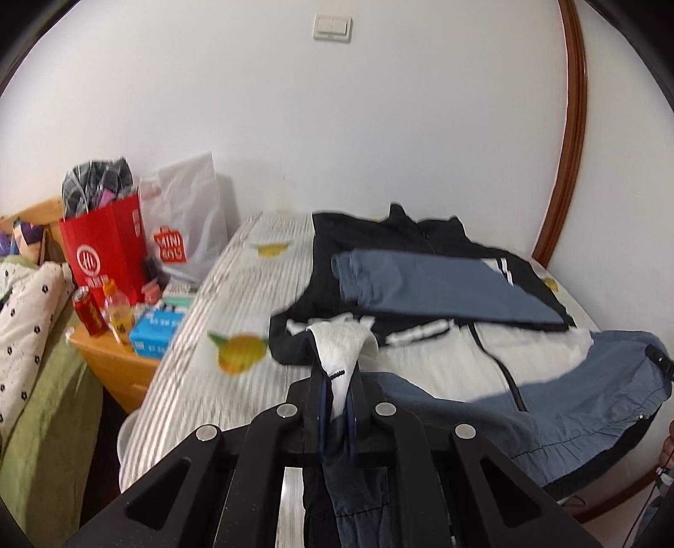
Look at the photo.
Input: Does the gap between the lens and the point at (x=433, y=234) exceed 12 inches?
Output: yes
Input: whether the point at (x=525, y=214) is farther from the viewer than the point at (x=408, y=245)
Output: yes
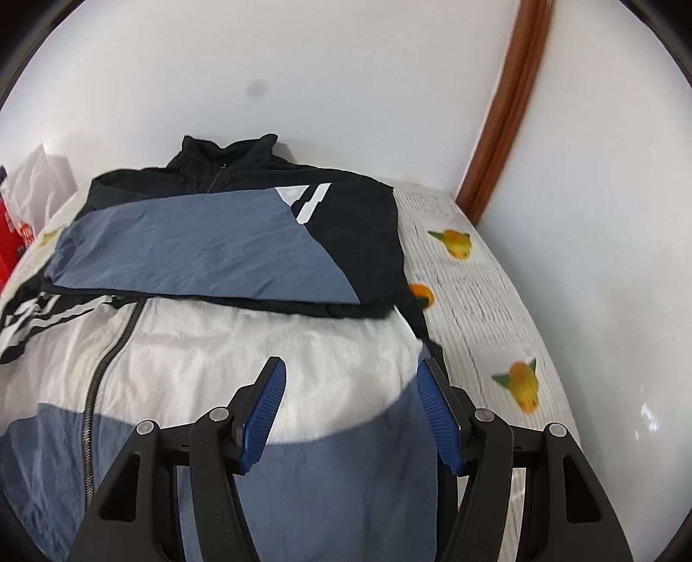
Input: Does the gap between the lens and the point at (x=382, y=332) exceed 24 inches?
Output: no
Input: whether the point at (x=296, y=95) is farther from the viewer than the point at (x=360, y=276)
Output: yes
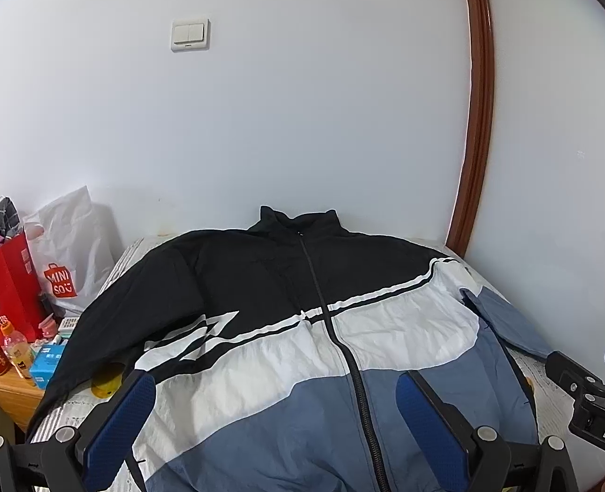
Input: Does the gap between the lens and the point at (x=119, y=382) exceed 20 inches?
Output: no
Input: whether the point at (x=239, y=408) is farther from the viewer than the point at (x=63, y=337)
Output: no
